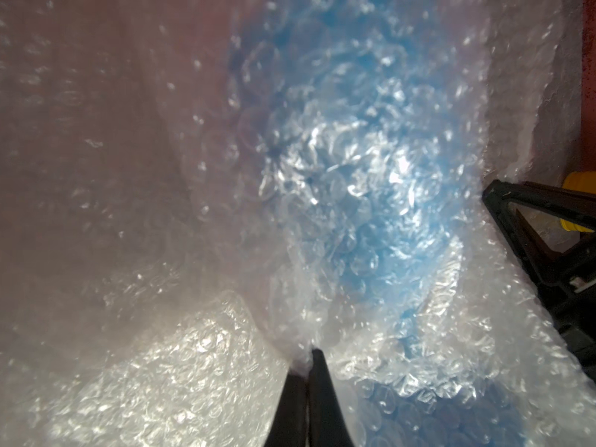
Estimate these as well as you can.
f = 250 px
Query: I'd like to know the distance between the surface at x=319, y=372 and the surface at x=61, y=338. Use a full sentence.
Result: The straight-line distance between the surface at x=319, y=372 and the surface at x=61, y=338 is 107 millimeters.
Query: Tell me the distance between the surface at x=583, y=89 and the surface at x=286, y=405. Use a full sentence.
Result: The surface at x=583, y=89 and the surface at x=286, y=405 are 644 millimeters apart.
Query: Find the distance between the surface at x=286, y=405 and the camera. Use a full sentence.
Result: Measured from the camera, the surface at x=286, y=405 is 69 millimeters away.
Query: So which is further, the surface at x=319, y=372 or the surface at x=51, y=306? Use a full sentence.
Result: Between the surface at x=319, y=372 and the surface at x=51, y=306, the one lying at greater depth is the surface at x=51, y=306.
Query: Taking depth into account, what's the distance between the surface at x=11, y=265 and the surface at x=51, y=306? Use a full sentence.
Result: Taking depth into account, the surface at x=11, y=265 and the surface at x=51, y=306 are 19 millimeters apart.
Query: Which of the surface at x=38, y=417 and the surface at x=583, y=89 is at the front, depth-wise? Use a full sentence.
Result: In this photo, of the surface at x=38, y=417 and the surface at x=583, y=89, the one closer to the camera is the surface at x=38, y=417.
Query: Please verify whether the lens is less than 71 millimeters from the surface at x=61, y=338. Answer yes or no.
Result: No
